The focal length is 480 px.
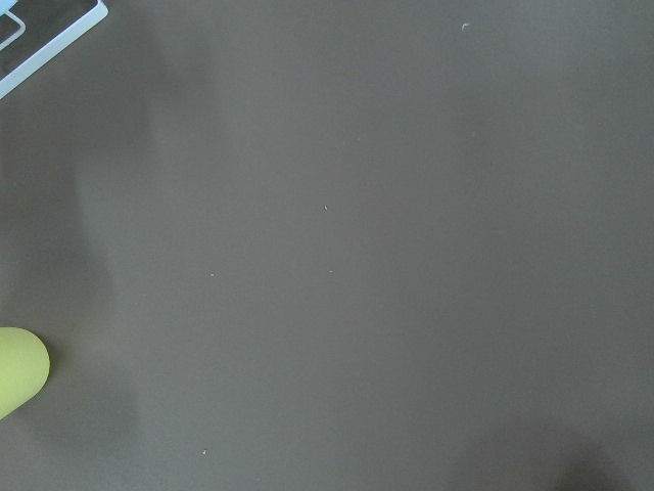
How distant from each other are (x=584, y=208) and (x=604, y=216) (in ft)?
0.054

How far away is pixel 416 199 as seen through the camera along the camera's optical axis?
1.175ft

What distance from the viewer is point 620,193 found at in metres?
0.357

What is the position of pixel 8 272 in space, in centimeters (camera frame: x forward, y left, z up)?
(35.9, 24.1, -1.8)

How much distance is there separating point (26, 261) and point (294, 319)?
0.208 meters

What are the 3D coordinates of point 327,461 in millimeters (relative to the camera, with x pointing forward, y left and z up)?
(352, 0, -158)

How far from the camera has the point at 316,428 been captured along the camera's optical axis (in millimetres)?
353

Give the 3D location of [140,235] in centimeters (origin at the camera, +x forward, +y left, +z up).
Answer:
(35.9, 14.1, 0.9)

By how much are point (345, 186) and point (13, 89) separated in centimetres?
26.6

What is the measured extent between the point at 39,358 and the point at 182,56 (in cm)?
24.7

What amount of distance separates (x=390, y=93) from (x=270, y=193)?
0.119 meters

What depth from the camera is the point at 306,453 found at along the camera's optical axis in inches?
13.88

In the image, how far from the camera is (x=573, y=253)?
0.356m

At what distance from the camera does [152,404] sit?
35.5 cm

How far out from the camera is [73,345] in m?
0.357

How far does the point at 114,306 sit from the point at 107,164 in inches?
4.24

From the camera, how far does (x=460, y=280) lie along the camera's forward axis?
1.167 ft

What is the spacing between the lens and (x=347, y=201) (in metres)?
0.359
